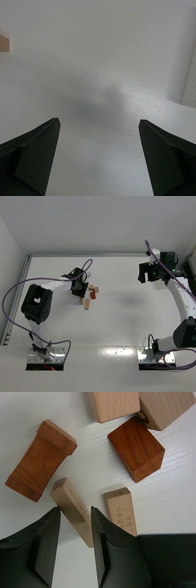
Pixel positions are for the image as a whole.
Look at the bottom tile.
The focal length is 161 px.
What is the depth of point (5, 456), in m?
0.146
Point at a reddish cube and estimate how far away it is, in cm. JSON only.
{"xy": [136, 447], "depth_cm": 13.3}
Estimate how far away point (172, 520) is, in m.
0.191
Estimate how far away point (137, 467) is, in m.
0.130
